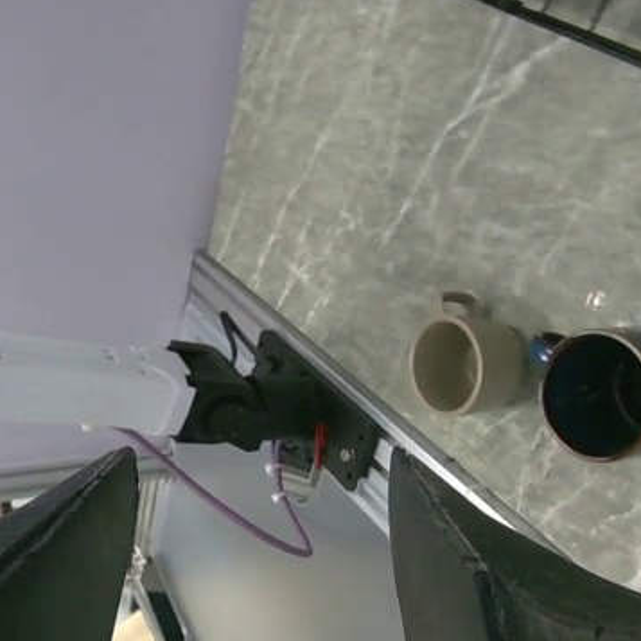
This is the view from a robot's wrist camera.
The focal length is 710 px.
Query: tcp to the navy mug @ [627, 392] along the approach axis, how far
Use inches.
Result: Roughly 6.0 in.
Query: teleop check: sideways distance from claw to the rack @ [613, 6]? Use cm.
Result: 18.7 cm right.
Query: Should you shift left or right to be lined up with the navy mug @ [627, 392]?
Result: Right.
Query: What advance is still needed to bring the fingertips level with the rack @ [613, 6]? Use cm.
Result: Roughly 33.1 cm.
